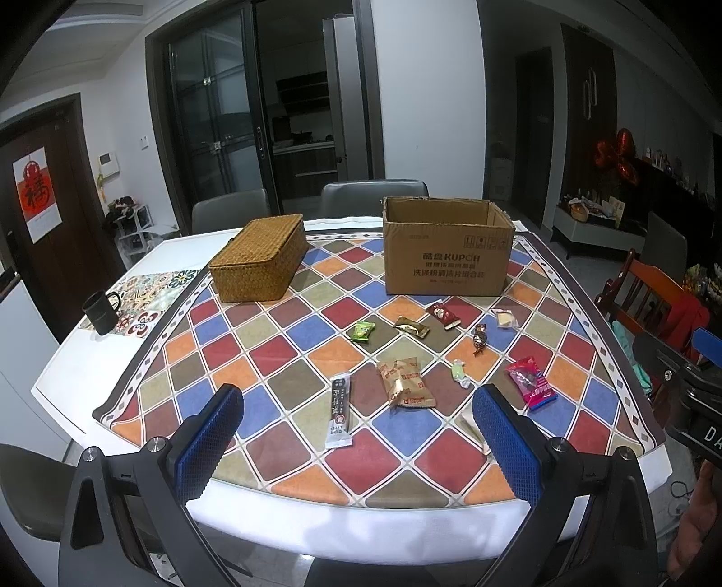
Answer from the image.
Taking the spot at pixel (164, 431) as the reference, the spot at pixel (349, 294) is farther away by 234 mm.
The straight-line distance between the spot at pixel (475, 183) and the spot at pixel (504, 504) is 1643 mm.
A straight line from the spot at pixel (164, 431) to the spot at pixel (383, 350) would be 374 mm long.
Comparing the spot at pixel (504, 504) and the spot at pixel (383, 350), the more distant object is the spot at pixel (383, 350).
